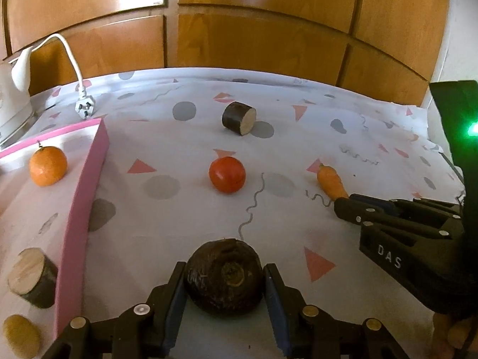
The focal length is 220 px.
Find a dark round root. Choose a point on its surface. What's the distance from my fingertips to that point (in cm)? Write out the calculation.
Where the fingertips would meet: at (224, 267), depth ≈ 13.1 cm
Dark round root: at (225, 279), depth ≈ 10.1 cm
Ahead = object depth − fingertip depth = 10.1 − 13.1 = -3.0 cm
Right of the fingertips ≈ 0.1 cm
Down from the fingertips ≈ -0.2 cm
Distance = √(ahead² + right² + down²) = √((-3.0)² + 0.1² + (-0.2)²) = 3.0 cm
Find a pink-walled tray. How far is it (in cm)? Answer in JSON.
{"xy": [81, 226], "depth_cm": 12.1}
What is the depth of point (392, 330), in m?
0.103
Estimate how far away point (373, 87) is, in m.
0.399
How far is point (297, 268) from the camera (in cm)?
13.5
